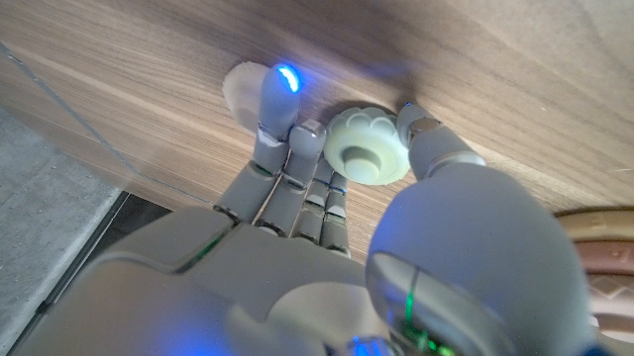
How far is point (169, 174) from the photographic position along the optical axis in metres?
0.383

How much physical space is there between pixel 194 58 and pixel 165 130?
13.7 cm

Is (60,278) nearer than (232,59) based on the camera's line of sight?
No

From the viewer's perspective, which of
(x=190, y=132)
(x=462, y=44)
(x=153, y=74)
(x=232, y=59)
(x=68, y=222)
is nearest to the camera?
(x=462, y=44)

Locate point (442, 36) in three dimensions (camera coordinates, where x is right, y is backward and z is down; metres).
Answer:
(0.053, -0.096, -0.061)

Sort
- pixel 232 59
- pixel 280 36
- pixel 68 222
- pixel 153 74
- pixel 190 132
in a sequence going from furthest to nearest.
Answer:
pixel 68 222
pixel 190 132
pixel 153 74
pixel 232 59
pixel 280 36

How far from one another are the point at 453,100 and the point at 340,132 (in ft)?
0.204

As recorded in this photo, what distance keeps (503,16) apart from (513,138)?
6.6cm

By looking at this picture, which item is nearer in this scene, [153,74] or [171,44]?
[171,44]

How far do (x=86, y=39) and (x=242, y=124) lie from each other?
5.78 inches

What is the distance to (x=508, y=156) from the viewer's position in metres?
0.135

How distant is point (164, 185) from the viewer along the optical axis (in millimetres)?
452

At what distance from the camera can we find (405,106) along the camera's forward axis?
0.399 ft

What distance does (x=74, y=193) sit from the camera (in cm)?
57.0

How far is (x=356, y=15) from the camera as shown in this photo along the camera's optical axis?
0.101m

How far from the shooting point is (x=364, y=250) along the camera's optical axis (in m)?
0.375

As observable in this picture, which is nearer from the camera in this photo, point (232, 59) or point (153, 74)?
point (232, 59)

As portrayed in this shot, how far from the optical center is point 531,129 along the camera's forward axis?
11.7cm

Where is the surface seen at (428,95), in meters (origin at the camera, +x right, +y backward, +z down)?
(0.059, -0.120, -0.046)

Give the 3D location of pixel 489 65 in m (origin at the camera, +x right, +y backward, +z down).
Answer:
(0.077, -0.100, -0.051)

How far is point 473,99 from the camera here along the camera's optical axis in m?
0.114

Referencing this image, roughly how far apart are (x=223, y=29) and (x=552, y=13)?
0.151 meters

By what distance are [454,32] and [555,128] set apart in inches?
2.90
